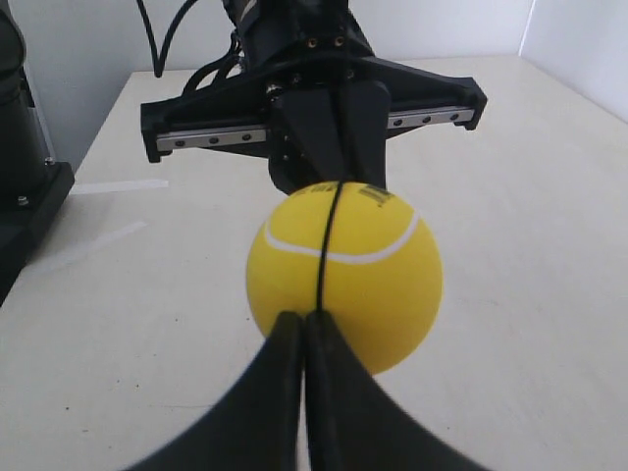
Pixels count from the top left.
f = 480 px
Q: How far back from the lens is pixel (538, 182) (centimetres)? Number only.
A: 52.5
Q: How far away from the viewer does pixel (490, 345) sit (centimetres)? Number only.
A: 34.1
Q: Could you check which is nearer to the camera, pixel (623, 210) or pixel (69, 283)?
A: pixel (69, 283)
